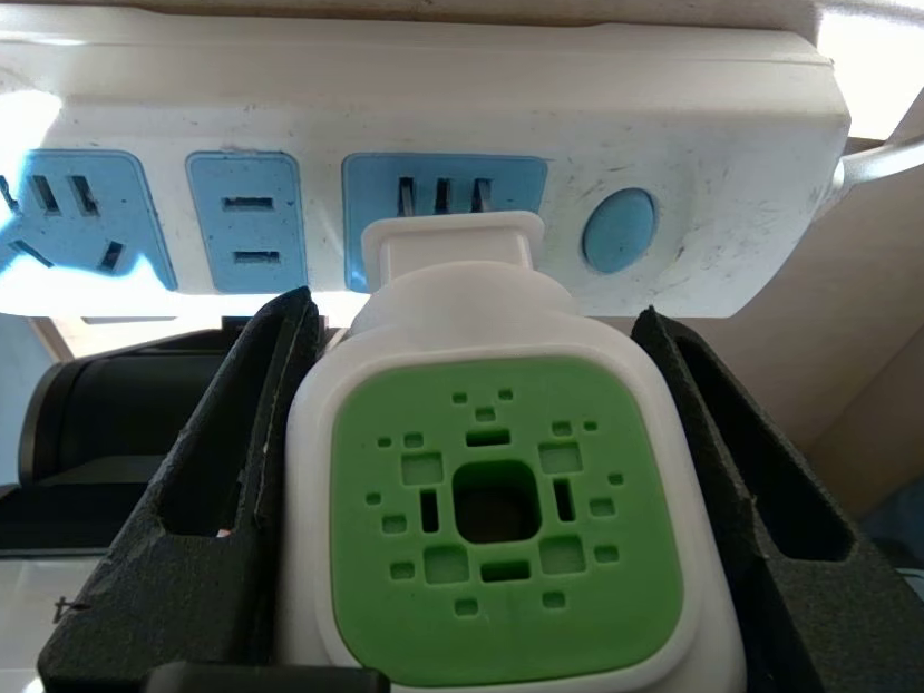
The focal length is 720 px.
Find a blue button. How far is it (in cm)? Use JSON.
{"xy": [620, 230], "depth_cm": 17.0}
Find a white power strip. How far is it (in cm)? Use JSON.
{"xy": [689, 115], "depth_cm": 15.2}
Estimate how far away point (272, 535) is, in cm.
9.1
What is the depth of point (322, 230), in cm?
16.6
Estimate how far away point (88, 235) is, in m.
0.162
